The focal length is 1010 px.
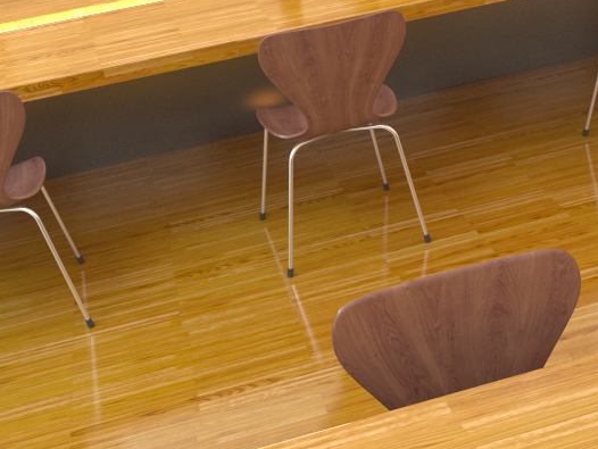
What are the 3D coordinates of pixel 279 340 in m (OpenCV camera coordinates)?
(-0.05, 0.30, 2.56)

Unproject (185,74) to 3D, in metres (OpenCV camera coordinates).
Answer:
(-0.40, -0.52, 3.54)

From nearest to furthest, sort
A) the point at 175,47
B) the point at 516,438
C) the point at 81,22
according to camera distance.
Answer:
1. the point at 516,438
2. the point at 175,47
3. the point at 81,22

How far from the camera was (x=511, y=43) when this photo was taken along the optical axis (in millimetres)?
3810

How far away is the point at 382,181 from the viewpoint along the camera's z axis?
3248 mm

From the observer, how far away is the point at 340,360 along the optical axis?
1.46 m

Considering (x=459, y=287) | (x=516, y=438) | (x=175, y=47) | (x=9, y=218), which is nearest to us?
(x=516, y=438)

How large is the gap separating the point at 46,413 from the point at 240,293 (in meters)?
0.62

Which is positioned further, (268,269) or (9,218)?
(9,218)

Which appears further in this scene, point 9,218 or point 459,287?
point 9,218

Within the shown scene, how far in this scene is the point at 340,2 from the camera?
2.95m

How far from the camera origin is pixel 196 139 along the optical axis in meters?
3.66

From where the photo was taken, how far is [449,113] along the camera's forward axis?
3641 millimetres

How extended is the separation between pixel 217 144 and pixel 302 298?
1.10m

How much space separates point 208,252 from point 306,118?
58 cm

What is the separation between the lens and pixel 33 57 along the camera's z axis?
2.87 metres

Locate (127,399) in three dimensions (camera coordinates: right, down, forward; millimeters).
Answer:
(-413, 423, 2437)

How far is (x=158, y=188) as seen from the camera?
3.42 meters

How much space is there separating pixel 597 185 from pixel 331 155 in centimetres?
91

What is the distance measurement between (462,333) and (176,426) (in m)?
1.02

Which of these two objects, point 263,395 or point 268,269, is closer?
point 263,395

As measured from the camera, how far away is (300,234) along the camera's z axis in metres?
3.02

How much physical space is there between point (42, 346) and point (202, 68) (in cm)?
127
